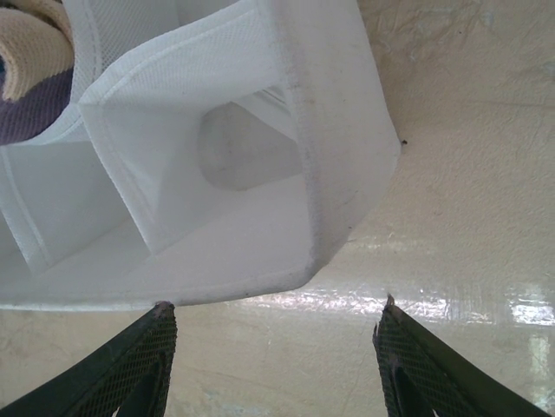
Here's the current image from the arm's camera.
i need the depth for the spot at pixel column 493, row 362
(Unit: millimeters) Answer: 170
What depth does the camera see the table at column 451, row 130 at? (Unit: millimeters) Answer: 154
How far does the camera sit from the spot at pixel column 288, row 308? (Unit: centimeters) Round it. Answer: 21
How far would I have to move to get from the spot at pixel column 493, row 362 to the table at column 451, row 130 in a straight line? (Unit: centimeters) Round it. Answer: 12
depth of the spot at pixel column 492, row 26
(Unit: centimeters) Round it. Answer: 14
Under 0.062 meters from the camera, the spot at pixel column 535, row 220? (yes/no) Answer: No
